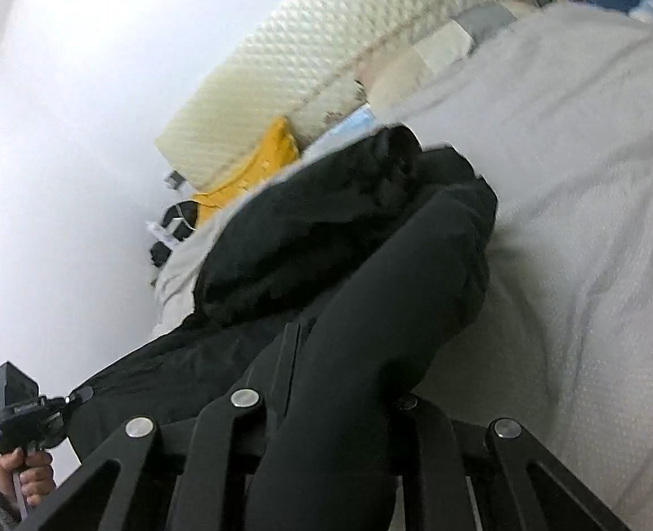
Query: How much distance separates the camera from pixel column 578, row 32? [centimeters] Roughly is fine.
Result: 45 cm
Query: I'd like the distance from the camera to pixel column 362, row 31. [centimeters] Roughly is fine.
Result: 101 cm
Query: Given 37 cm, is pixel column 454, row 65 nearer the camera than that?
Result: nope
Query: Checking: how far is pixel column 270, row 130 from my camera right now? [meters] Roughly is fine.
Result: 1.29 m
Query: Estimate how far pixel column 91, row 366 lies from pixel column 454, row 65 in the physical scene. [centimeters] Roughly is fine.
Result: 181 cm
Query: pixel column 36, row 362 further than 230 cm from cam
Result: nope
